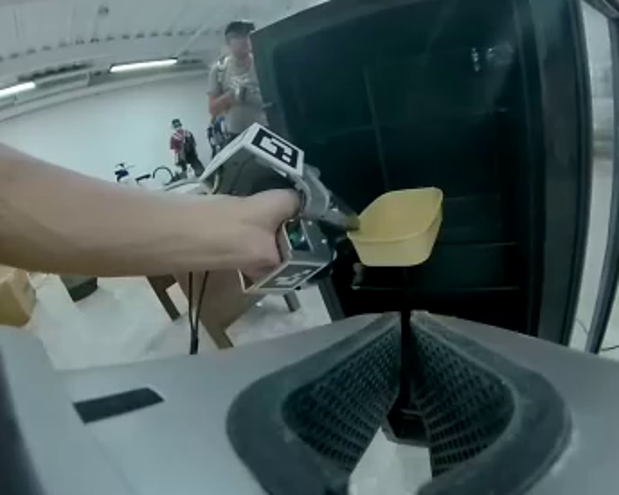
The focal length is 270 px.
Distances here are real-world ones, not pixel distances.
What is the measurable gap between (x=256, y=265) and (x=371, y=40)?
0.978 ft

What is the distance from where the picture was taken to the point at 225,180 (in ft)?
0.900

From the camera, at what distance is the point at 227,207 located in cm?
23.9

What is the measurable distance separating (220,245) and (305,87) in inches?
10.10

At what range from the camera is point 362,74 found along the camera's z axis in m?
0.326

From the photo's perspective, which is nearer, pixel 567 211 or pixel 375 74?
pixel 567 211

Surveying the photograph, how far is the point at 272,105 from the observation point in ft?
1.181

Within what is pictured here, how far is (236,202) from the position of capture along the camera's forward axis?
24.3 cm

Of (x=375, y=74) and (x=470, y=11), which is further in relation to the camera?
(x=375, y=74)

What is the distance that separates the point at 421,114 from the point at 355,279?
0.312m

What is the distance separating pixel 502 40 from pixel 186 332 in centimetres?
193.1

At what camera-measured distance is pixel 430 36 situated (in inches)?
9.63

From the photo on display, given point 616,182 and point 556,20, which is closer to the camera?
point 556,20

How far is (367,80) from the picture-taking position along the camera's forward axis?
33.0cm

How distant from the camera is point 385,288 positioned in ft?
1.531

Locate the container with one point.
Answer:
(396,225)

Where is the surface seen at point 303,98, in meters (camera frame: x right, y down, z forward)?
(-0.019, -0.211, 0.363)

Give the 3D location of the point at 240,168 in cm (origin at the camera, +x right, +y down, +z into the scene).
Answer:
(-6.9, -7.3, 26.4)
